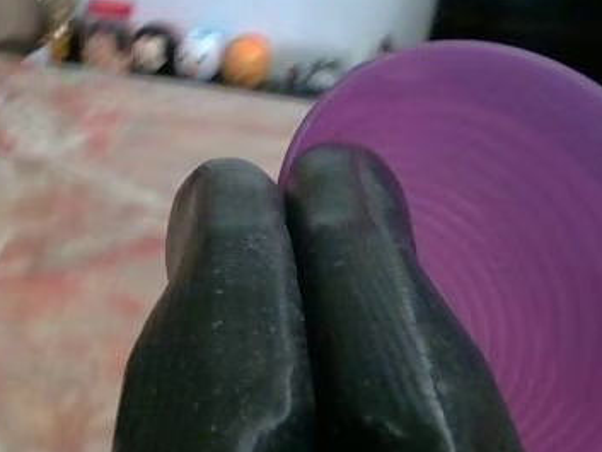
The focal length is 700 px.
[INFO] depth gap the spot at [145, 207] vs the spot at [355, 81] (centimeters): 39.7
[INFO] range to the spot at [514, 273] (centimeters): 14.7
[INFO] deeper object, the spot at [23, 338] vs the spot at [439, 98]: spot at [23, 338]
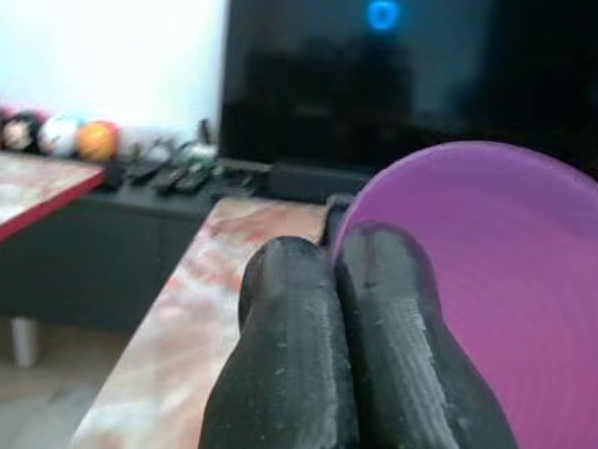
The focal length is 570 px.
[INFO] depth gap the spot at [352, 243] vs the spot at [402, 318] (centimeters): 2.8
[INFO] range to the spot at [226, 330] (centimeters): 45.1
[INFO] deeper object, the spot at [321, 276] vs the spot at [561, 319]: spot at [561, 319]
